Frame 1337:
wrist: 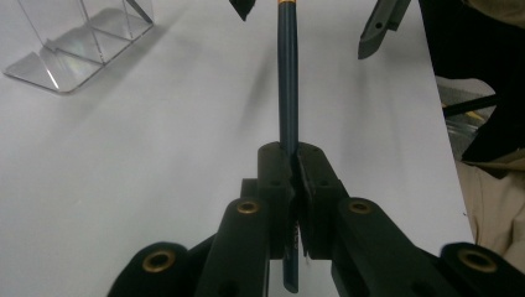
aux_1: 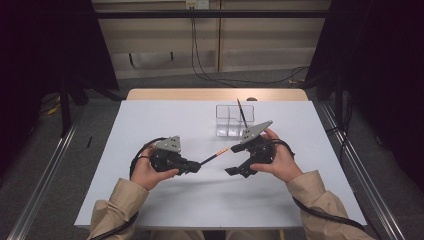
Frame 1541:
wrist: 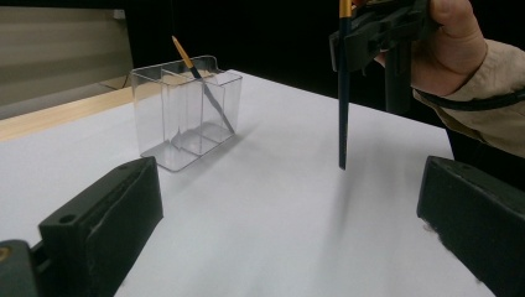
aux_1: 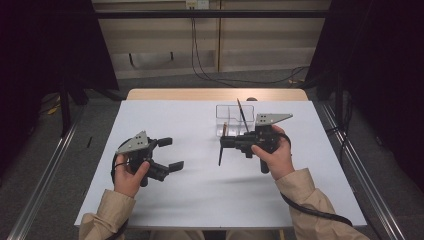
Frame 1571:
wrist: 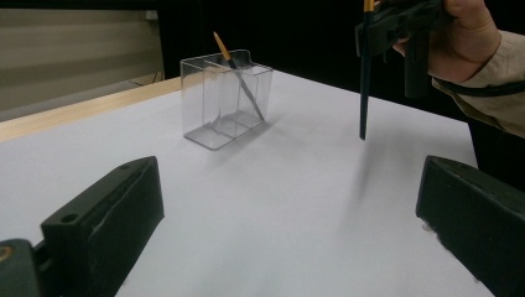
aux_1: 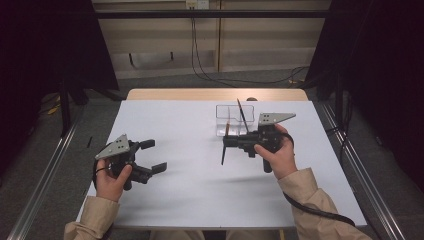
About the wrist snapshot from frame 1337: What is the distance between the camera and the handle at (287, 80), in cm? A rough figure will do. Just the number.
9

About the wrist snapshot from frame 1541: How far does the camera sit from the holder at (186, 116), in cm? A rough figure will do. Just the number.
28

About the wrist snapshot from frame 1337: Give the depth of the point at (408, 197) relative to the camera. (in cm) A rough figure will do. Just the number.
20

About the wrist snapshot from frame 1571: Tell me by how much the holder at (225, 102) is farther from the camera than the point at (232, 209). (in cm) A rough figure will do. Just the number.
6

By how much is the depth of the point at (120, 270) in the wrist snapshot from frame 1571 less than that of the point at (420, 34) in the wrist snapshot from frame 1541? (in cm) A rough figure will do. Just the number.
13

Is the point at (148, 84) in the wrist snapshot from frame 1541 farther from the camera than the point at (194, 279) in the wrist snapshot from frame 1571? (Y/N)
Y

